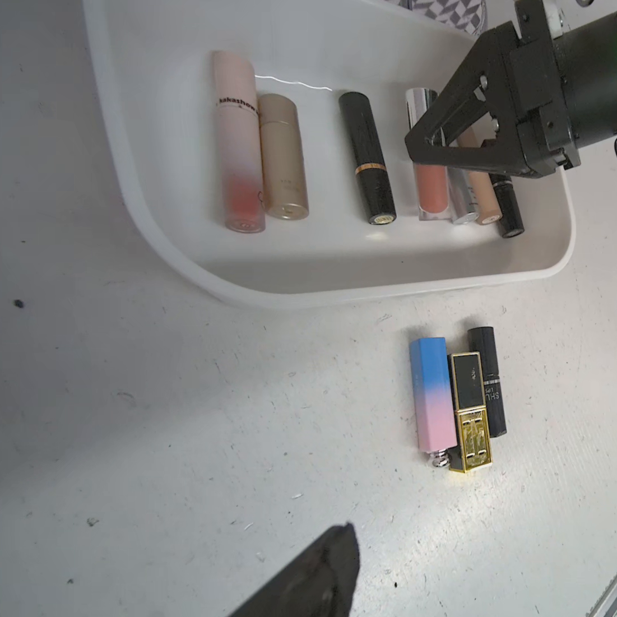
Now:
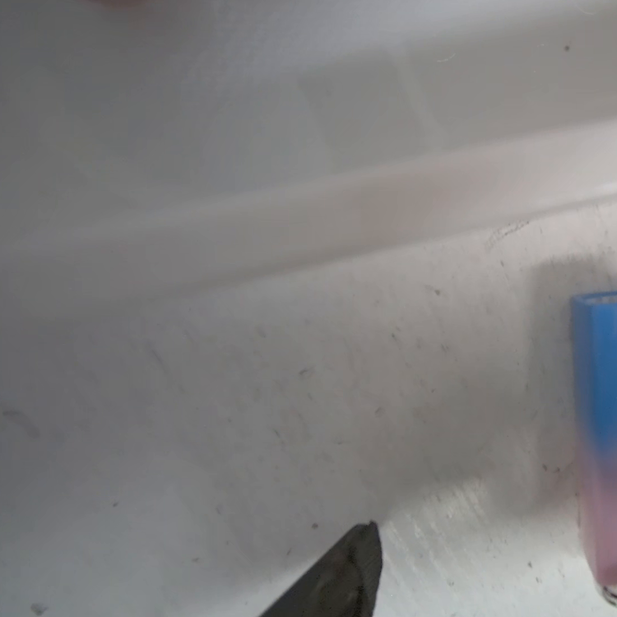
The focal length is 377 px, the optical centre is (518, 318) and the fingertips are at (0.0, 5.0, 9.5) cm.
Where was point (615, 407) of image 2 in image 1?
[430, 375]
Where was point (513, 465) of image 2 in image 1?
[387, 418]
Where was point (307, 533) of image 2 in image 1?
[281, 458]
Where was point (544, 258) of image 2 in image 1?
[398, 329]
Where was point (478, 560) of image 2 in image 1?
[370, 469]
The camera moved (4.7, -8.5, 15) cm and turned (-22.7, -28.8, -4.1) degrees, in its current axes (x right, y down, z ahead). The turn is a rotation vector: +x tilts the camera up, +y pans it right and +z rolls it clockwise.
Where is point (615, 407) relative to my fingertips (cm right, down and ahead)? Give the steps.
Match in image 1: (430, 375)
Lens distortion: small
Without the rotation = (430, 375) rotated by (22.7, 28.8, 4.1) degrees = (628, 220)
Shift in y = 220 - 407 = -187 px
Pixels from centre = 220 - 318 = -98 px
Depth = (focal length × move down - pixels from centre × move ahead) / shift = (377 × (-8.5) - (-98) × 15) / (-187) = (-3204.5 - (-1470)) / (-187) = -1734.5 / (-187) = 9.3 cm
Right of the camera ≈ 2.4 cm
Down from the camera ≈ 2.0 cm
Offset = (right, down, depth) - fingertips = (2.4, 2.0, 9.3) - (0.0, 5.0, 9.5) = (2.4, -3.0, -0.2) cm
Between the fingers? no
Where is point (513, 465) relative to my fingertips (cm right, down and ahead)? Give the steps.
Match in image 1: (387, 418)
Lens distortion: small
Without the rotation = (387, 418) rotated by (22.7, 28.8, 4.1) degrees = (584, 260)
Shift in y = 260 - 465 = -205 px
Pixels from centre = 260 - 318 = -58 px
Depth = (focal length × move down - pixels from centre × move ahead) / shift = (377 × (-8.5) - (-58) × 15) / (-205) = (-3204.5 - (-870)) / (-205) = -2334.5 / (-205) = 11.4 cm
Right of the camera ≈ -0.2 cm
Down from the camera ≈ 4.2 cm
Offset = (right, down, depth) - fingertips = (-0.2, 4.2, 11.4) - (0.0, 5.0, 9.5) = (-0.2, -0.8, 1.9) cm
Between the fingers? no
